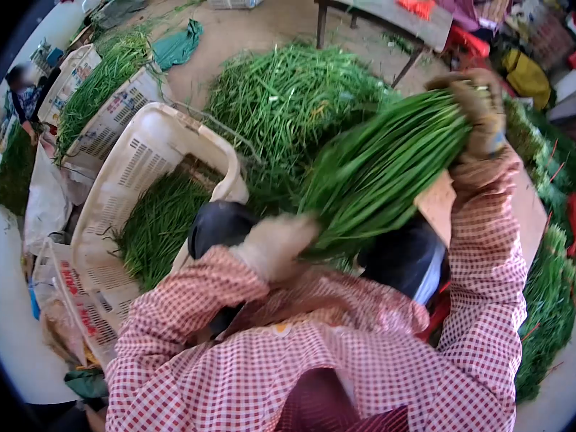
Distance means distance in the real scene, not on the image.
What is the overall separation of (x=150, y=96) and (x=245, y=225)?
2.837 feet

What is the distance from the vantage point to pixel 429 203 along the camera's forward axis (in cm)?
41.6

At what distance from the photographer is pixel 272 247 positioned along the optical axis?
310mm

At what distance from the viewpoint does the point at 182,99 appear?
0.950 metres

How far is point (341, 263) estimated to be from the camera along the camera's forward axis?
0.802m

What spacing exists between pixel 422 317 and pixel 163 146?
1010 millimetres

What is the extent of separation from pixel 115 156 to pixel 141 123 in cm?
15.1

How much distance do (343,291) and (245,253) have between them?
0.217m

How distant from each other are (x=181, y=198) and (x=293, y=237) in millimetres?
708

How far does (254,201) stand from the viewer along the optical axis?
812 mm

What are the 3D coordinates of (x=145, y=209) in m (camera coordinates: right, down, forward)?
(-0.597, -0.025, 0.783)

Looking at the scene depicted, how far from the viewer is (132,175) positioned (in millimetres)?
701

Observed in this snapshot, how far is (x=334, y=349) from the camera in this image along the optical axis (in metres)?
0.234

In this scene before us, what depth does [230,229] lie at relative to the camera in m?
0.401

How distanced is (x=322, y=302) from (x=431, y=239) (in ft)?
0.809

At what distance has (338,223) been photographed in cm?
30.2

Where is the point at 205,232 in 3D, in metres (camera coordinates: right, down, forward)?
(-0.154, 0.030, 0.391)

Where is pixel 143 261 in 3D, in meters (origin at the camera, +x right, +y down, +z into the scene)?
(-0.589, 0.187, 0.746)
